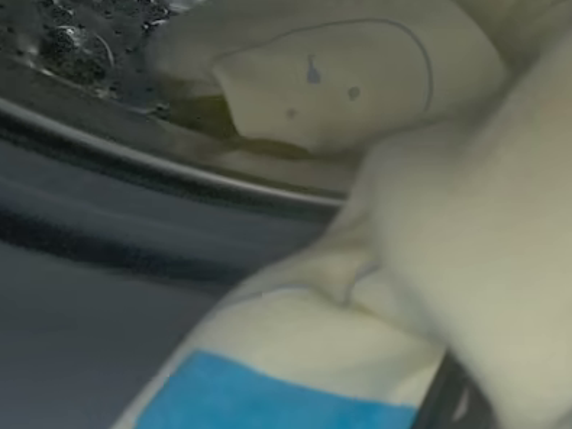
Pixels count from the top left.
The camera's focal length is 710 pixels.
How far back from the lens is the spot at pixel [225, 87]? (Unit: inches)
Answer:
It's roughly 8.8 in from the lens.
Compute the depth difference, the spot at pixel [362, 81] minus the spot at pixel [20, 196]. (Unit: inches)
Answer:
Around 1.9 in deeper.
Distance of the spot at pixel [51, 286] relative to the spot at pixel [362, 81]? (Unit: inches)
Answer:
Best guess: 4.0 in.
Which is the closer of the two, the spot at pixel [51, 286] or the spot at pixel [368, 38]?
Answer:
The nearer one is the spot at pixel [51, 286].
Estimate depth: the spot at pixel [174, 235]. (Unit: inches)
Answer:
The camera is 7.3 in from the spot at pixel [174, 235].
I'd like the distance from the camera to the spot at pixel [264, 250]. (Unit: inches)
Answer:
The depth is 7.6 in.
Find the real distance, not the image one, between the spot at pixel [174, 235] and the spot at pixel [225, 87]. (Unit: inches)
Answer:
Around 2.2 in.
